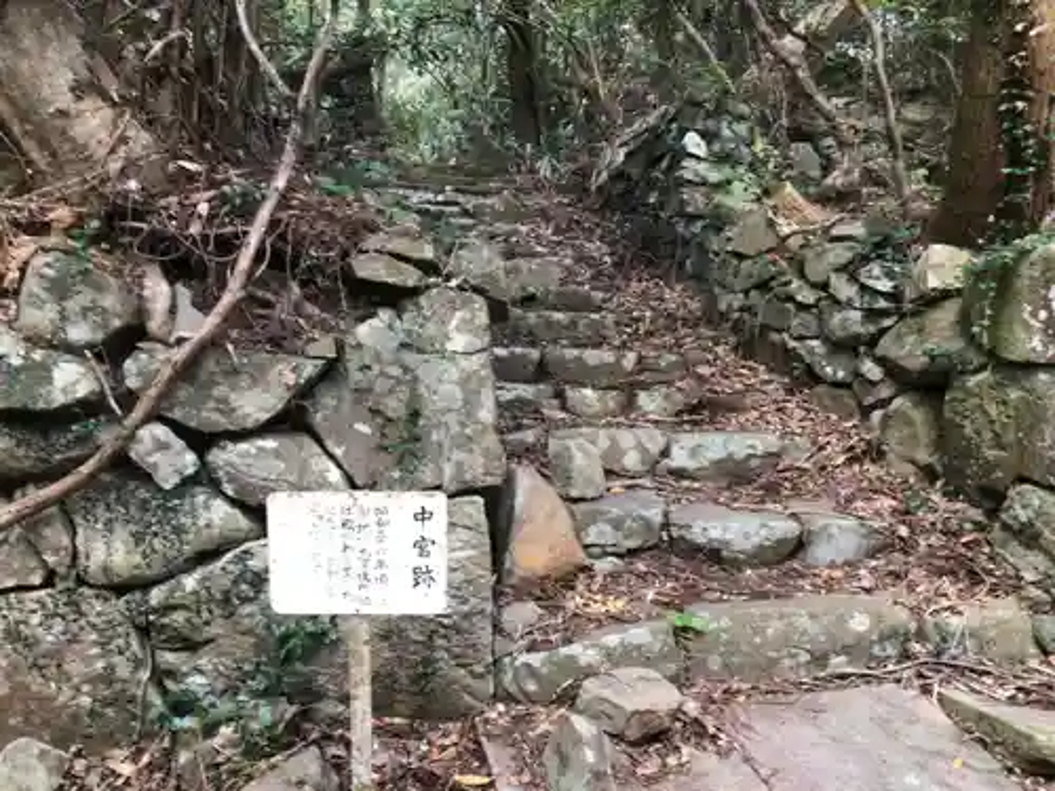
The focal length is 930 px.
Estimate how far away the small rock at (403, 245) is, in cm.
337.8
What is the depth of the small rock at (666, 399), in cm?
481.6
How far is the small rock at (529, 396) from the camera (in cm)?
466.8
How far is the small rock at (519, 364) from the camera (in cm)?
491.8
